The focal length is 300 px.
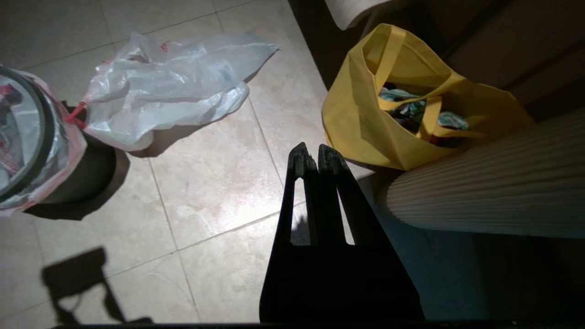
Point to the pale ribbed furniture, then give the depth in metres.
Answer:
(493, 182), 0.371 metres

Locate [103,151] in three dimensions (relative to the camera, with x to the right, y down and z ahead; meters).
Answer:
(-0.456, -0.035, 0.703)

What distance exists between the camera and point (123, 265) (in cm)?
71.8

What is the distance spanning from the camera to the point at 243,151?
78.6cm

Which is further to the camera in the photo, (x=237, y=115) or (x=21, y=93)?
(x=237, y=115)

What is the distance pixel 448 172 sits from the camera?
0.47 metres

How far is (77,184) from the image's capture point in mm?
640

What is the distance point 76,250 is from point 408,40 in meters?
0.87

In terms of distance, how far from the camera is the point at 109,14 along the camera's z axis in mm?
808

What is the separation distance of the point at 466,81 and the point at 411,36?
4.65 inches

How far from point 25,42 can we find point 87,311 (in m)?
0.72

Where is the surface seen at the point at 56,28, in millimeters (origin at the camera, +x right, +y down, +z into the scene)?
(-646, -377, 798)

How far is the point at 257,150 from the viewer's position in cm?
78.9

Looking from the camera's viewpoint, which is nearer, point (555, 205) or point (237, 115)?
point (555, 205)

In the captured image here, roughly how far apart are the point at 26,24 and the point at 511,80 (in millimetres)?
1242

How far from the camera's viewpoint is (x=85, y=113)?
0.56 m

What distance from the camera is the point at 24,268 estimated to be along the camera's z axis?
70.3 cm

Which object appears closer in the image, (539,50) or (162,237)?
(539,50)
